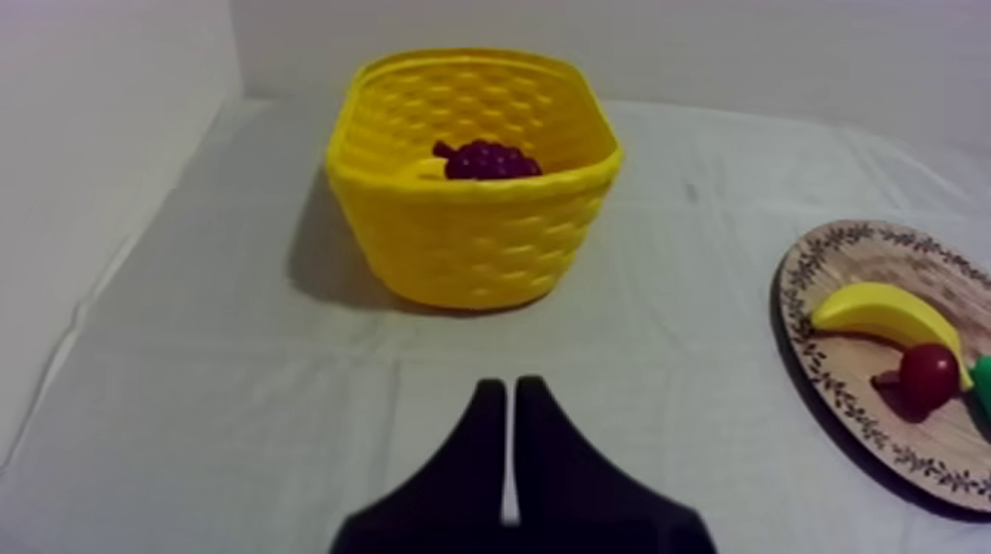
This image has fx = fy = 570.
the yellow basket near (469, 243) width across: 17 centimetres.
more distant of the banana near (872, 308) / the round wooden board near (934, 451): The banana.
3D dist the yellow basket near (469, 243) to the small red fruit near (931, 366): 33 centimetres.
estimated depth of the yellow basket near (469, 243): 35 centimetres.
